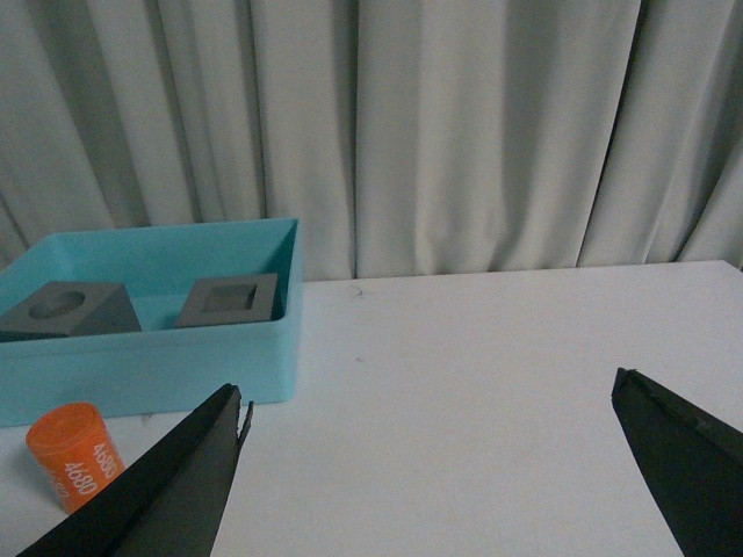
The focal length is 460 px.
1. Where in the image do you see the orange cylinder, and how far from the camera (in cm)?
[76, 456], 32.8 cm
